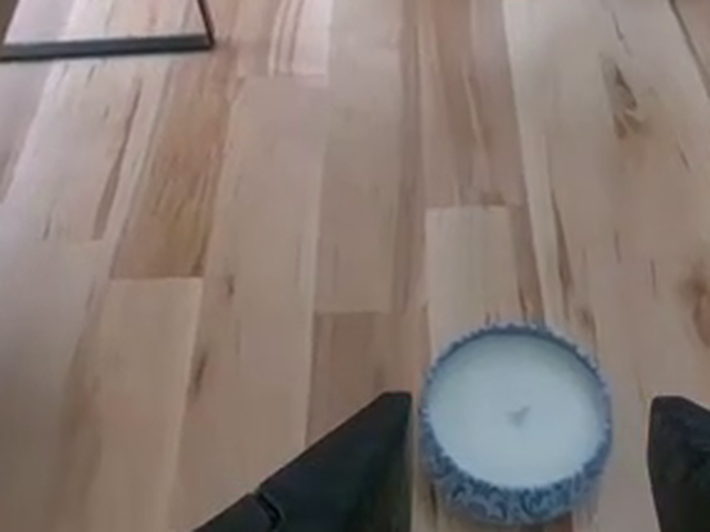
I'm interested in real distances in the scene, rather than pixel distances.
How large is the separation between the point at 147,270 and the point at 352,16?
0.179m

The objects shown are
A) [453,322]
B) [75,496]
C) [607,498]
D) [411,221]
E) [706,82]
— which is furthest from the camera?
[706,82]

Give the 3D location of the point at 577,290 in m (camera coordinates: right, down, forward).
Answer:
(0.088, 0.010, 0.309)

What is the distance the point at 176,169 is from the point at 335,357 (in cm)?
12.4

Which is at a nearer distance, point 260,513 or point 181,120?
point 260,513

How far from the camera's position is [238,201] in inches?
13.96

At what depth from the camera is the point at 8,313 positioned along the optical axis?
0.330 meters

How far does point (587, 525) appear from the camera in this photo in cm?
25.2

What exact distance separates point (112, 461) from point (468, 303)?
0.460 feet

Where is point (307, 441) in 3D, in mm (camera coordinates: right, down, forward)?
(-16, 62, 282)

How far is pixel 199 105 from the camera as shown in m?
0.394

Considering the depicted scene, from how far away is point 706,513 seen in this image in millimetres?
81

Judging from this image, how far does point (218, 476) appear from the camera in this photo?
0.912ft

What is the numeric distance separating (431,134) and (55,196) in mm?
166

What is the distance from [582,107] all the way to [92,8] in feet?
0.855

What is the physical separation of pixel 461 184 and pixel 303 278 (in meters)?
0.081

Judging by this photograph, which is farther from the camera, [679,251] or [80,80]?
[80,80]

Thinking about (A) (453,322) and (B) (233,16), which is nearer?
(A) (453,322)

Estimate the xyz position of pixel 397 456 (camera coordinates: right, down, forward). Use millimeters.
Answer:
(5, 21, 87)

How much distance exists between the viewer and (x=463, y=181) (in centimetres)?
34.9

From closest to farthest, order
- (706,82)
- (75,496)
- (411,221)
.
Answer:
(75,496) → (411,221) → (706,82)

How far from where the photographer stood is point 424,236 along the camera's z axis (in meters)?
0.333

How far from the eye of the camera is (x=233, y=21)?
432 mm
